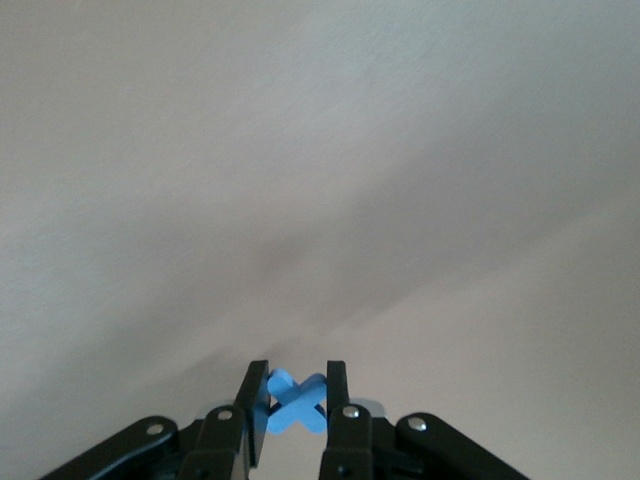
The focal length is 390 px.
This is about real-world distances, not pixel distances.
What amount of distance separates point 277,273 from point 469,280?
0.369ft

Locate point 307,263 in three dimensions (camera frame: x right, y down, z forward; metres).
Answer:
(-0.008, 0.012, 0.209)

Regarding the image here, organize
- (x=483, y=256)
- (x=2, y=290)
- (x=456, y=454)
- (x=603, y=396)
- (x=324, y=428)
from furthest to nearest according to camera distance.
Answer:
(x=603, y=396), (x=483, y=256), (x=2, y=290), (x=324, y=428), (x=456, y=454)

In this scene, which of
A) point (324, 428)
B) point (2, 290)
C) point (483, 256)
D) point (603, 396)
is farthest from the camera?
point (603, 396)

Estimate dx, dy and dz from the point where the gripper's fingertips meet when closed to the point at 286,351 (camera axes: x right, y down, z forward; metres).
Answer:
(-0.009, 0.002, 0.052)

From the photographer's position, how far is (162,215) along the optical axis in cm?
19.1

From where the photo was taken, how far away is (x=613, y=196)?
0.233 m

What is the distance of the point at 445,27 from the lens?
0.198 meters

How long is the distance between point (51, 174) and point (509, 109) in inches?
9.29

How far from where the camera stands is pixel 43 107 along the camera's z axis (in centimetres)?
17.4

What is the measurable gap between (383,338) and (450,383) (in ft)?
0.183

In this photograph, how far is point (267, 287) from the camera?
0.680 ft

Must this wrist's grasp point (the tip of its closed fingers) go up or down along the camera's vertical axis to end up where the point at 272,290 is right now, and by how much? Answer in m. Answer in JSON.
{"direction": "up", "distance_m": 0.034}

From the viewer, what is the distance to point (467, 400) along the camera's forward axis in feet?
0.796

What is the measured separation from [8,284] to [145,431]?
0.438ft

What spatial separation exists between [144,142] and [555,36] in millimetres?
223

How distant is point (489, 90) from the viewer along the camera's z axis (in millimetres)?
208

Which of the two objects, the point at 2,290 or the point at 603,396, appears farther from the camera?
the point at 603,396

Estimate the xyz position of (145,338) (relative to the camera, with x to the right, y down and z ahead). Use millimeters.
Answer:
(-92, 51, 201)

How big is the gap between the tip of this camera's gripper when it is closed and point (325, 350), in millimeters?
57

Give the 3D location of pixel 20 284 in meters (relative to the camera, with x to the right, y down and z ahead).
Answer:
(-0.147, 0.021, 0.186)

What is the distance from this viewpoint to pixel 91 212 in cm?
18.5

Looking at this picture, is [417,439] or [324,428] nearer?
[417,439]

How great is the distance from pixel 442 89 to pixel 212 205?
0.441ft

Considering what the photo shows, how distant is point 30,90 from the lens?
6.76 inches

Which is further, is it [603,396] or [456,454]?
[603,396]

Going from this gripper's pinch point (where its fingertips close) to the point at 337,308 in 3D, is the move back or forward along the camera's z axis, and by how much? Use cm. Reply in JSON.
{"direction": "forward", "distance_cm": 5.3}
